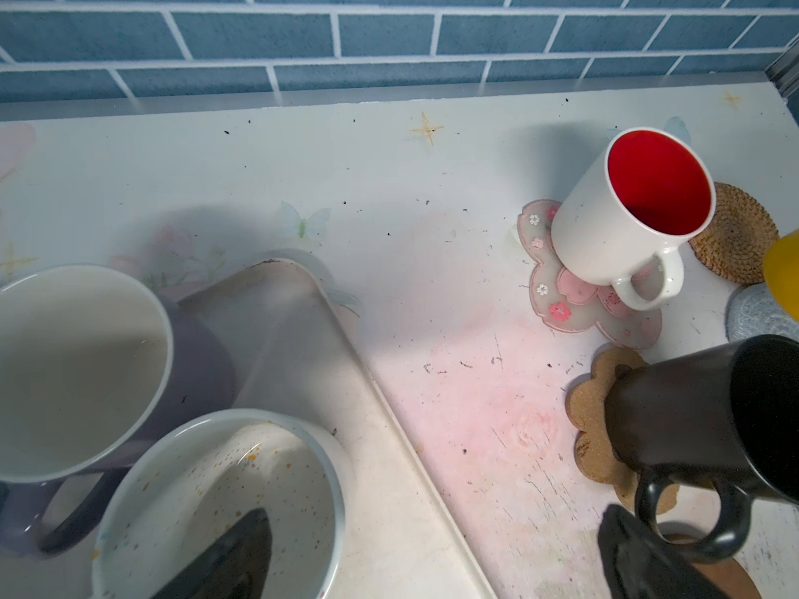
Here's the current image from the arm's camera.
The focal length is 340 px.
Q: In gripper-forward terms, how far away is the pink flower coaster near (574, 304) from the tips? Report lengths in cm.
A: 20.0 cm in the pointing direction.
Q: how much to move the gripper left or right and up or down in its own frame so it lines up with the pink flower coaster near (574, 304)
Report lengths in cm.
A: Go 11.9 cm right and 3.2 cm down.
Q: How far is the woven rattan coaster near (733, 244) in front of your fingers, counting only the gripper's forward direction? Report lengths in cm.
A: Approx. 26.8 cm.
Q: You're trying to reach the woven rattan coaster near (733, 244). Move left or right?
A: The woven rattan coaster near (733, 244)? right.
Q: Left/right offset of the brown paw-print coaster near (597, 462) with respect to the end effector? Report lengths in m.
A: Close to 0.122 m right.
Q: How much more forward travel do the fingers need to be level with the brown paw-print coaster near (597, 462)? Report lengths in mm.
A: I'd say 117 mm.
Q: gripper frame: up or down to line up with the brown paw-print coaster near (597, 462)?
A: The gripper should go down.
